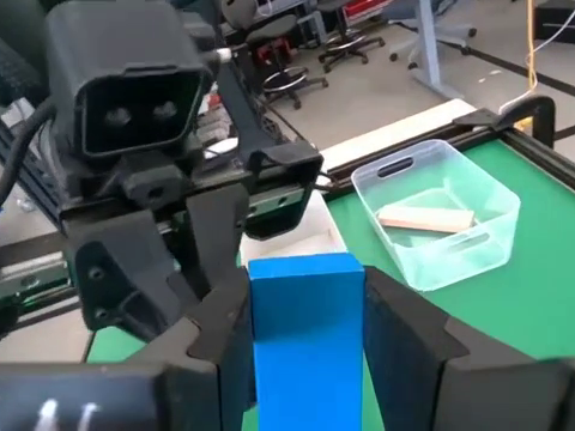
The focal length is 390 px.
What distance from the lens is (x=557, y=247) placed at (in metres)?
0.453

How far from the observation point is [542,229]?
479 millimetres

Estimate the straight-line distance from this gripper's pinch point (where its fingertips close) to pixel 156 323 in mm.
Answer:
66

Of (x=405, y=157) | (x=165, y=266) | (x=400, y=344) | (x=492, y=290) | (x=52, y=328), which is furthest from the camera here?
(x=52, y=328)

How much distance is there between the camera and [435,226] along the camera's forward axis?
1.726ft

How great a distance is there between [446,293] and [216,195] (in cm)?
37.9

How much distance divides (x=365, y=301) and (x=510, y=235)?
0.404 metres

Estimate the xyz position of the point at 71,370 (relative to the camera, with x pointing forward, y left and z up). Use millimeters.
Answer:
(33, 19, -14)

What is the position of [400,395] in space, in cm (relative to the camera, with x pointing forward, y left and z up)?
(7.6, -2.2, -3.5)

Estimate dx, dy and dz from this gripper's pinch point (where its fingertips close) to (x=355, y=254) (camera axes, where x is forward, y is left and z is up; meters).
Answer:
(0.442, -0.091, -0.036)

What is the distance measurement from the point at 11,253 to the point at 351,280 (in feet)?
0.406

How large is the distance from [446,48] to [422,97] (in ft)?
2.758

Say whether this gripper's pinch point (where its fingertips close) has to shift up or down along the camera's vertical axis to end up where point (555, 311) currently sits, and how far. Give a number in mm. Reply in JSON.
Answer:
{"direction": "down", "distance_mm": 76}

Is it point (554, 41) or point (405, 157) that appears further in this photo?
point (554, 41)

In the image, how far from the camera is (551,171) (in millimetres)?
541

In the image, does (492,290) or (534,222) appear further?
(534,222)

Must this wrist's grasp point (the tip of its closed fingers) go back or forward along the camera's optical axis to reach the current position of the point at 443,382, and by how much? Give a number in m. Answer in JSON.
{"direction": "back", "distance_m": 0.047}

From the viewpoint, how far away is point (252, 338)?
99 mm

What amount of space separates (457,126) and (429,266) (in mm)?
335

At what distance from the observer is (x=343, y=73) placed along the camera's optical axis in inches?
137.19

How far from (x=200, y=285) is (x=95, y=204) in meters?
0.051

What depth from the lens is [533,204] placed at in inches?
20.24

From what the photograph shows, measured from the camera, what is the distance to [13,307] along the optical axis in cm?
14.2

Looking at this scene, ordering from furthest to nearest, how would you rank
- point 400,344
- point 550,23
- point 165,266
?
point 550,23 → point 165,266 → point 400,344

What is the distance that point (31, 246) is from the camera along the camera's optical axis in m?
0.139

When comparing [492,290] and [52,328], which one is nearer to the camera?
[492,290]

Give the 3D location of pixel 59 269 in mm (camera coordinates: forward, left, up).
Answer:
(140, 87, -21)
